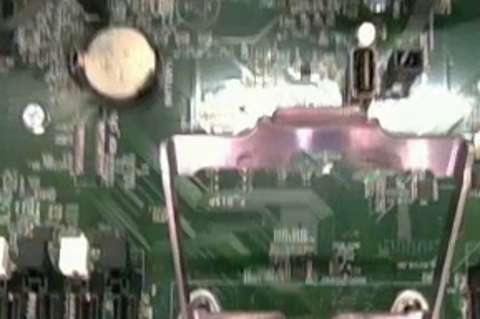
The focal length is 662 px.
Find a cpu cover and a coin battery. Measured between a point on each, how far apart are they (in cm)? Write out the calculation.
Cpu cover: pixel (314, 139), depth ≈ 12.5 cm
Coin battery: pixel (119, 60), depth ≈ 17.8 cm
Gap in the image plane ≈ 5.8 cm
Depth gap = 17.8 - 12.5 = 5.3 cm
Distance = sqrt(gap in the image plane^2 + depth gap^2) = sqrt(5.8^2 + 5.3^2) = 7.9 cm
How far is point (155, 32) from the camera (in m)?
0.18
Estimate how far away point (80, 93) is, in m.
0.18
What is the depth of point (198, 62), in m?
0.18
